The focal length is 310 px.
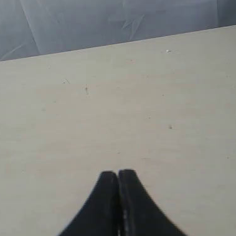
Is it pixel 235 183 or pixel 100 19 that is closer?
pixel 235 183

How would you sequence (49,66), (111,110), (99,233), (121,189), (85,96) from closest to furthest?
(99,233) < (121,189) < (111,110) < (85,96) < (49,66)

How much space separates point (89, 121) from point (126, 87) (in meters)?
0.105

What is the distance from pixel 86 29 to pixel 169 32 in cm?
21.7

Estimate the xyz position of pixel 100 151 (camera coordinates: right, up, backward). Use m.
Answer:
(-0.022, -0.044, -0.399)

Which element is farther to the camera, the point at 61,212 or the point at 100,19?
the point at 100,19

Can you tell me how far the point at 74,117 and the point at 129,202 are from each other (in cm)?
38.9

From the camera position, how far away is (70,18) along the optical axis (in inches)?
30.68

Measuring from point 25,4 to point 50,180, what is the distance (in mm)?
548

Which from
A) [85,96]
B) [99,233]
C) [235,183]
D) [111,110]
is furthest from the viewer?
[85,96]

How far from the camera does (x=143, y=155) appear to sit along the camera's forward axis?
0.382 metres

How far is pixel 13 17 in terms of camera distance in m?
0.779

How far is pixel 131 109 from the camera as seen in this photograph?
467 mm

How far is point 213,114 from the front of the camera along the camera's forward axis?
0.427 m

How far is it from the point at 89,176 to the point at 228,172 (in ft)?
0.516

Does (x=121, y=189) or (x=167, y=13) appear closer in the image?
(x=121, y=189)

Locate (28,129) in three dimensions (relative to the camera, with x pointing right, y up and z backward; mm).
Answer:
(-136, -17, -465)

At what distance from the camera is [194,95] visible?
470 millimetres

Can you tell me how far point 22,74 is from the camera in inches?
24.63

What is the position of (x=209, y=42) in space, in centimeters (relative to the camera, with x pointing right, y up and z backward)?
(18.1, 15.0, -61.0)

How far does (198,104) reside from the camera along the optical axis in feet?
1.475

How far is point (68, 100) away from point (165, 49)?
0.230 metres

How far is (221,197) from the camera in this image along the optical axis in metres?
0.316
